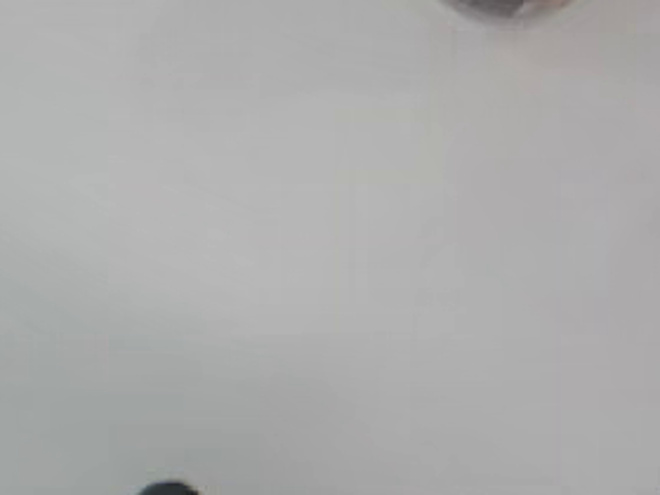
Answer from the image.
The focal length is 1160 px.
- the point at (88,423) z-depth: 30.6 cm
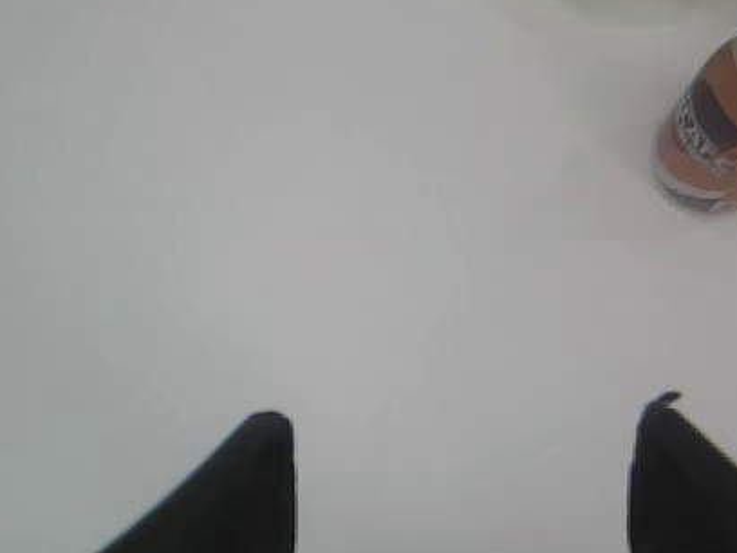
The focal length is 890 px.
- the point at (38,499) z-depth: 41.1 cm
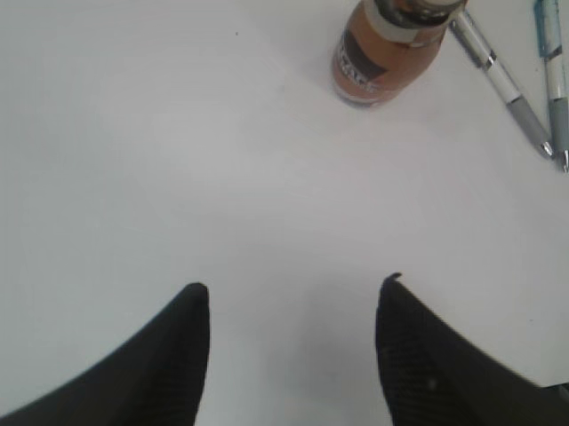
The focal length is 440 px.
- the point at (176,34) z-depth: 33.8 cm
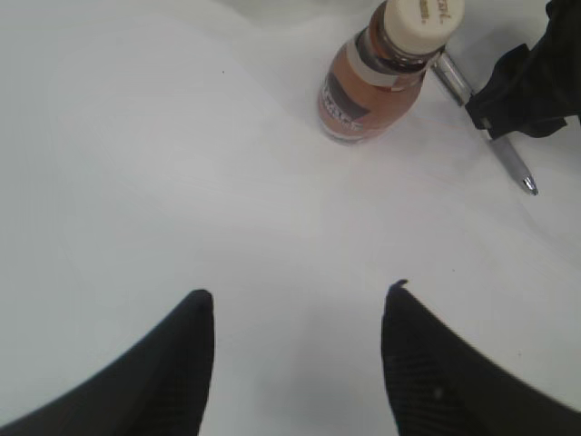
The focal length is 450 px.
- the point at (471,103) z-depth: 33.9 cm
